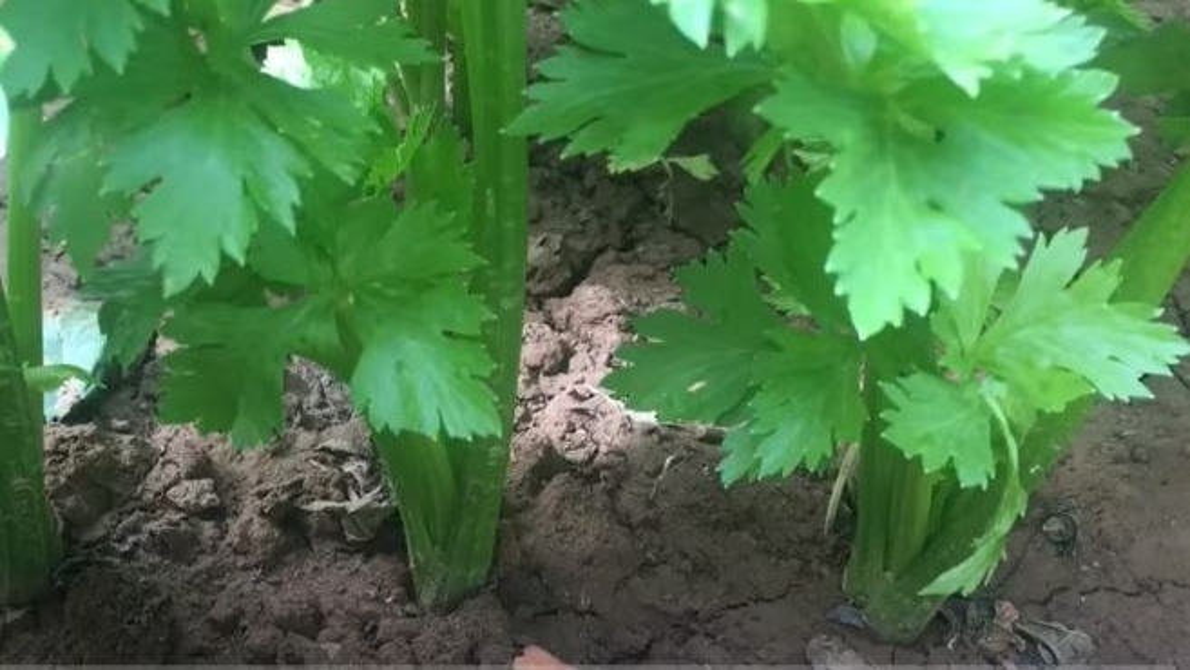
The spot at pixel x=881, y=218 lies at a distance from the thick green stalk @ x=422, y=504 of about 0.277 m.
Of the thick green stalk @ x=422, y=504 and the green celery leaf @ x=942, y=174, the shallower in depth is the green celery leaf.
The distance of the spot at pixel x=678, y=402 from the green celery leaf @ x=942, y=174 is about 0.177 m.
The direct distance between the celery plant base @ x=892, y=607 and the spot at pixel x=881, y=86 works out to 0.275 m.
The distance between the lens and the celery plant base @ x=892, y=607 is 0.997 m.
